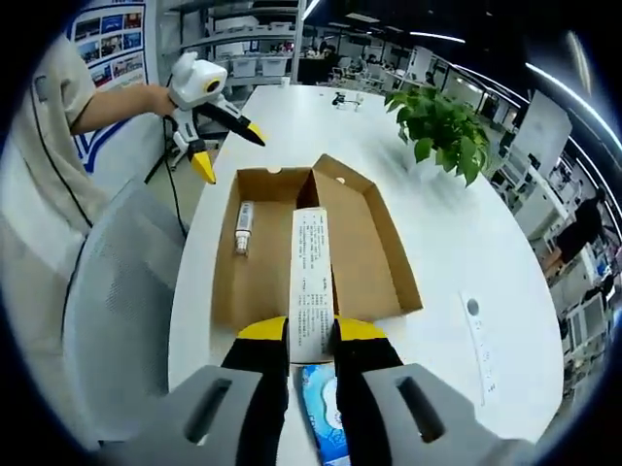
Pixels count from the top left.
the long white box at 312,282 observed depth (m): 0.129
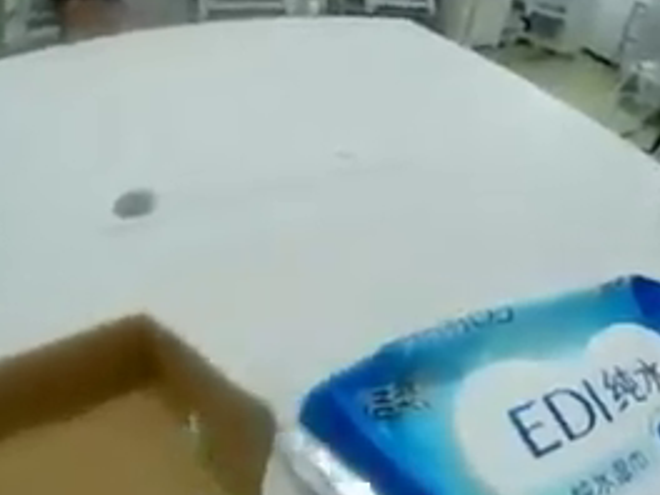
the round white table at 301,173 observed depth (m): 0.500
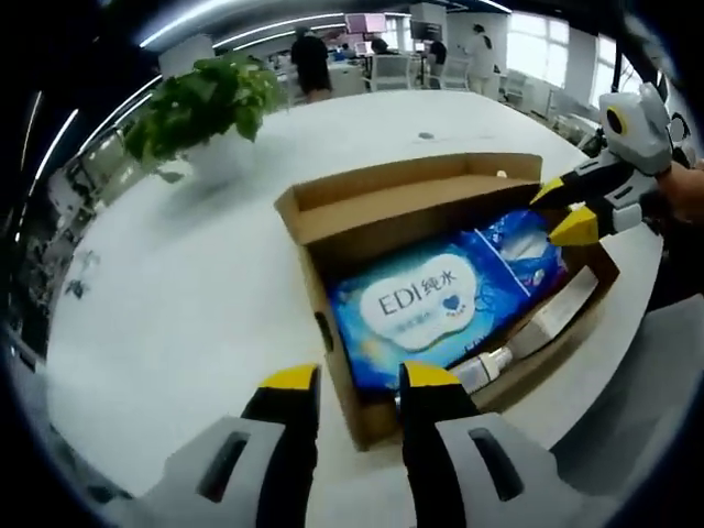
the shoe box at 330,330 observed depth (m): 0.147
